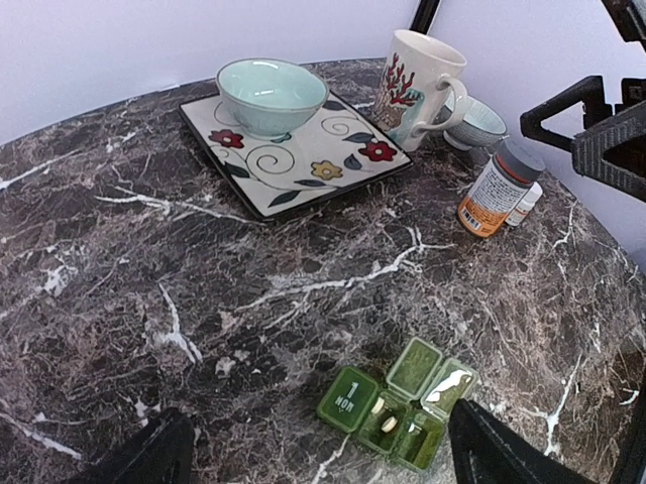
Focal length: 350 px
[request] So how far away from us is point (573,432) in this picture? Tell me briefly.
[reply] Roughly 23.1 cm from the viewpoint.
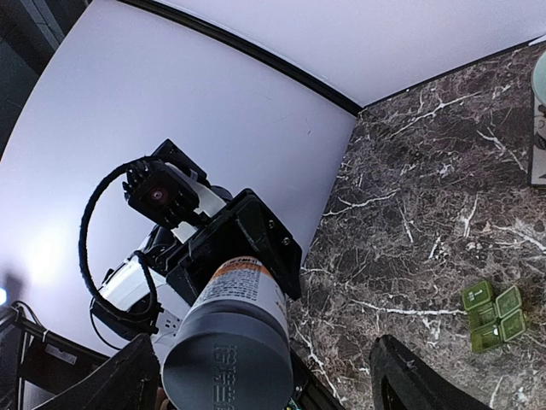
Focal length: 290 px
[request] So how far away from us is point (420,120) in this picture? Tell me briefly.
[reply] Roughly 56.4 cm from the viewpoint.
